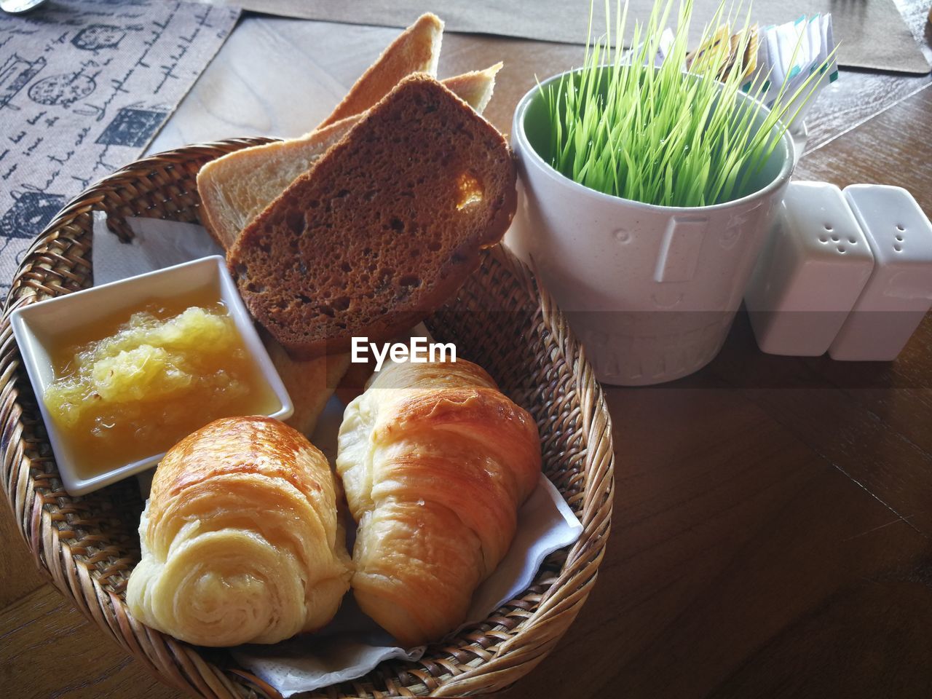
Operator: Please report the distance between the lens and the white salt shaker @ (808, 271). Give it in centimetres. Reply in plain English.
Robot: Measured from the camera, the white salt shaker @ (808, 271) is 35.7 centimetres away.
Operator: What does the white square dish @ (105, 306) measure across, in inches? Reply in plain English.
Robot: Side to side, the width of the white square dish @ (105, 306) is about 3.0 inches.
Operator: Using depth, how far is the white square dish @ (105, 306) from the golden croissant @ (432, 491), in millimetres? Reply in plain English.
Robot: A string stretched from the white square dish @ (105, 306) to the golden croissant @ (432, 491) would measure 145 millimetres.
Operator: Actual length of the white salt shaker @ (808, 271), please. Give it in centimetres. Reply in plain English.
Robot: The physical length of the white salt shaker @ (808, 271) comes to roughly 6.1 centimetres.
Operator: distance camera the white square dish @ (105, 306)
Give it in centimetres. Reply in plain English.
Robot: Relative to the camera, the white square dish @ (105, 306) sits at a depth of 36.9 centimetres.
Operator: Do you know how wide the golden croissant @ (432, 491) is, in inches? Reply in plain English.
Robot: To fit around the golden croissant @ (432, 491), the fingers should spread 2.2 inches.
